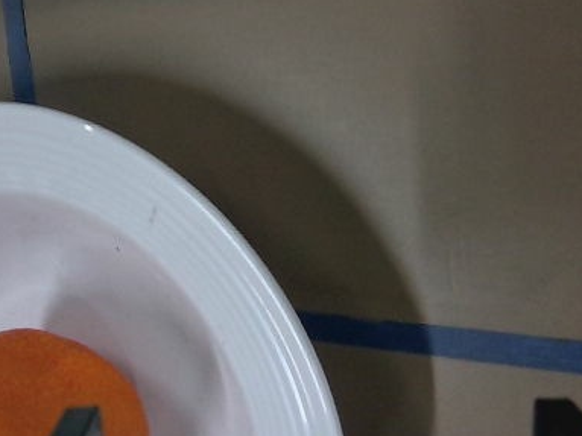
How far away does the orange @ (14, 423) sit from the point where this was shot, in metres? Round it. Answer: 0.20 metres
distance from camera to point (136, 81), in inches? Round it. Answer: 9 inches
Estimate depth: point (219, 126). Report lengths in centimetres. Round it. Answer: 22 centimetres
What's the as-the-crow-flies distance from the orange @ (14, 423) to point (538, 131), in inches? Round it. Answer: 7 inches
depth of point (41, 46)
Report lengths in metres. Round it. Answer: 0.24 metres
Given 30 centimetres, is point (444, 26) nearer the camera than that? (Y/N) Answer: Y
